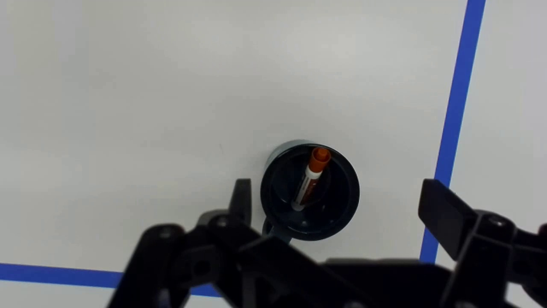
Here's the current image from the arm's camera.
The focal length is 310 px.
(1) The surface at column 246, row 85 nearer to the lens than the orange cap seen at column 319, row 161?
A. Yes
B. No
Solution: B
